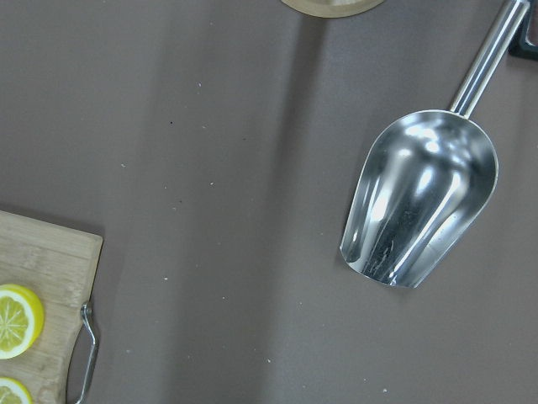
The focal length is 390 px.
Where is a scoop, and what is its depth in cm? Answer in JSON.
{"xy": [419, 198], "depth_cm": 31.4}
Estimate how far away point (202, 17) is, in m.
0.361
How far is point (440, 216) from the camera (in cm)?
31.2
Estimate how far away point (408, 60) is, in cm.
34.6
